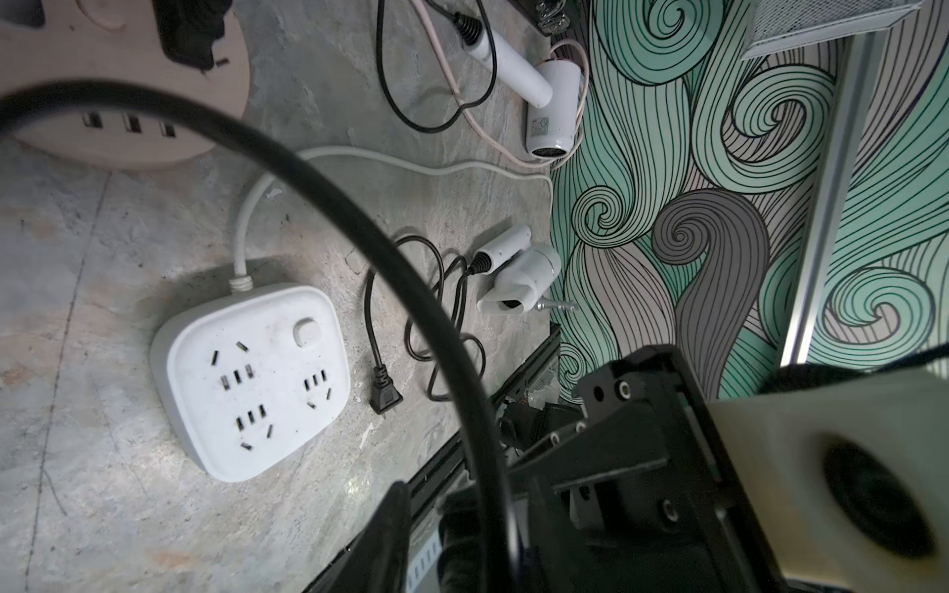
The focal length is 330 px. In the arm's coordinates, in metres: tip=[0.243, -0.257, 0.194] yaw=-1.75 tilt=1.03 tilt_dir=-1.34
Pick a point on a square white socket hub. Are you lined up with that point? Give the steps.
Square white socket hub: pixel (248, 357)
Where the gripper would land if it went straight down: (225, 382)
Gap right in the picture ~ 0.013 m
Gap up in the picture ~ 0.011 m
Picture right, in the arm's axes = (cos(yaw), sin(yaw)) = (cos(-1.75), sin(-1.75)) = (-0.178, -0.984)
Picture up, in the arm's axes = (-sin(yaw), cos(yaw)) = (0.984, -0.178)
Move = gap right * picture right + gap up * picture up = 0.013 * (-0.178, -0.984) + 0.011 * (0.984, -0.178) = (0.009, -0.015) m
Goal = tip + move = (0.243, -0.257) + (0.009, -0.015) = (0.252, -0.272) m
Length of the move = sqrt(0.009**2 + (-0.015)**2) = 0.017 m
Lined up (within 0.02 m)? 0.017 < 0.02, so yes
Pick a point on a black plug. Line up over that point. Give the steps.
Black plug: pixel (387, 396)
Where the gripper would land if it went straight down: (225, 382)
Gap right in the picture ~ 0.128 m
Gap up in the picture ~ -0.053 m
Picture right, in the arm's axes = (cos(yaw), sin(yaw)) = (cos(-1.75), sin(-1.75)) = (-0.178, -0.984)
Picture up, in the arm's axes = (-sin(yaw), cos(yaw)) = (0.984, -0.178)
Move = gap right * picture right + gap up * picture up = 0.128 * (-0.178, -0.984) + (-0.053) * (0.984, -0.178) = (-0.075, -0.117) m
Goal = tip + move = (0.243, -0.257) + (-0.075, -0.117) = (0.168, -0.374) m
Length of the move = sqrt((-0.075)**2 + (-0.117)**2) = 0.139 m
Lined up to begin with (within 0.02 m)? 0.139 >= 0.02, so no
